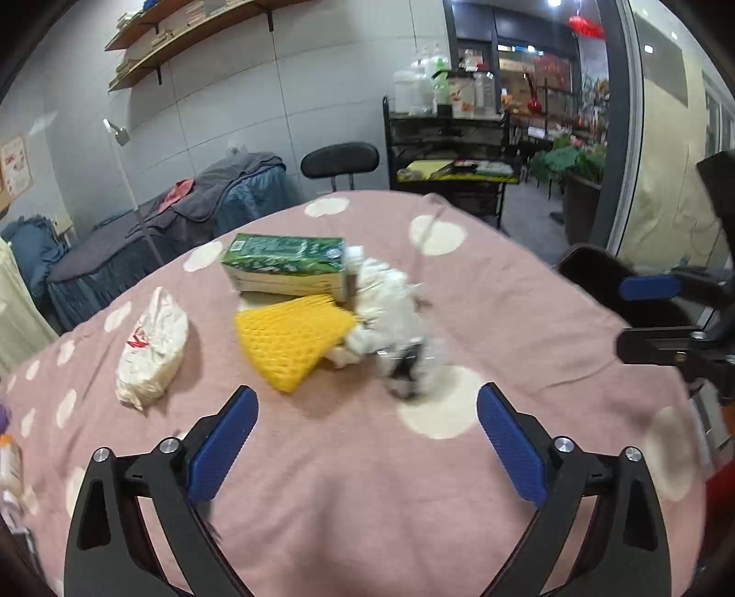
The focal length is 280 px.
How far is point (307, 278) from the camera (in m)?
0.24
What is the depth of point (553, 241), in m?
1.86
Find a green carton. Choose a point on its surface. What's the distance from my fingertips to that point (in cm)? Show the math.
Where the fingertips would meet: pixel (368, 382), depth ≈ 13.1 cm
Green carton: pixel (297, 266), depth ≈ 23.8 cm
Forward = object depth - fingertip depth = 23.8 - 13.1 = 10.7 cm
Right of the fingertips ≈ -6.1 cm
Down from the fingertips ≈ -7.1 cm
Total distance = √(forward² + right² + down²) = √(10.7² + (-6.1)² + (-7.1)²) = 14.2 cm
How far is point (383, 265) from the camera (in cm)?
25.4
